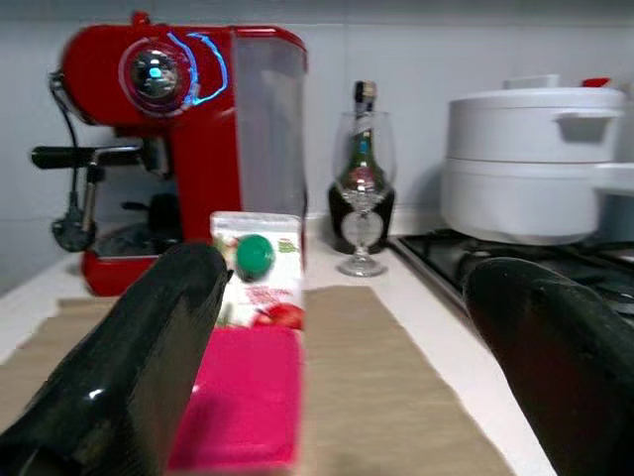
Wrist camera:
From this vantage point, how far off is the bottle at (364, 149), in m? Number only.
0.495
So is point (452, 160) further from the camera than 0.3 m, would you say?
yes
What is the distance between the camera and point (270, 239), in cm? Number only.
30.1
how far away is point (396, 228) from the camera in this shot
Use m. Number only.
0.660
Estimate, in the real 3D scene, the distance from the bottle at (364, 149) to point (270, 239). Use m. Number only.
0.242
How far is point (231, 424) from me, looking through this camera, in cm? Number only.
15.5
